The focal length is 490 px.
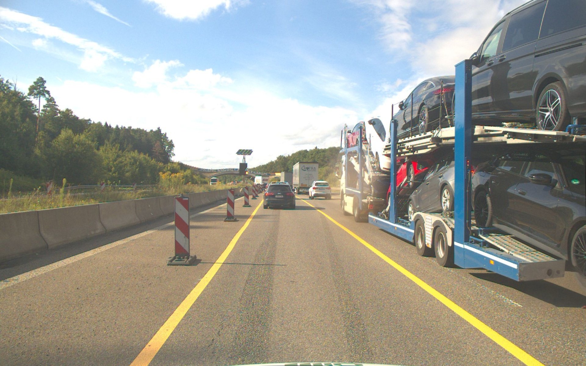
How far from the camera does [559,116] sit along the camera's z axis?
6250 millimetres

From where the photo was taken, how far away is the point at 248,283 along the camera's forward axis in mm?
7477

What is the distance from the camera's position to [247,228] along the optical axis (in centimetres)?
1617

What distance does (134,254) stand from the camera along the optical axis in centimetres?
1034

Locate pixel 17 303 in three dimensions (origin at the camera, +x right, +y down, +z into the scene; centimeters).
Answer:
(-341, 143, 599)

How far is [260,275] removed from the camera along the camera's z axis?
26.9 feet

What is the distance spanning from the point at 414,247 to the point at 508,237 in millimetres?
4548

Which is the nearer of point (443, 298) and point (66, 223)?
point (443, 298)

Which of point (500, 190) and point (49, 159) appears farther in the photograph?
point (49, 159)

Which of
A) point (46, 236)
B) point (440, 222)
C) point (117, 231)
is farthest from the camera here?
point (117, 231)

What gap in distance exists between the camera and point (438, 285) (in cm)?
756

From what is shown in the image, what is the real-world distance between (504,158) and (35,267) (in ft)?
27.7

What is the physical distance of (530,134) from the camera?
21.6 ft

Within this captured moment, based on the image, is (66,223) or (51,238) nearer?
(51,238)

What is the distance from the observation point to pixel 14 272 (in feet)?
25.8

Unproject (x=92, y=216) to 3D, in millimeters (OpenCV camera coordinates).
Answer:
(-5717, 963, 13760)

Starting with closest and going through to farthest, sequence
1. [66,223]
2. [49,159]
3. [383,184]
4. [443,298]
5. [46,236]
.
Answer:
[443,298] < [46,236] < [66,223] < [383,184] < [49,159]

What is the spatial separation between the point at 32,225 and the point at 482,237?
9.07 m

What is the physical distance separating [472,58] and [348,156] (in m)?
13.7

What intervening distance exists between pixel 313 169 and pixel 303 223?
1771 inches

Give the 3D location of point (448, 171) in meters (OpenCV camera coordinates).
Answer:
(3.13, -0.16, 10.25)

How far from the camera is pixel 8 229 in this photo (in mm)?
9646

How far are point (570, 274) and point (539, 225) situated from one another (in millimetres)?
915
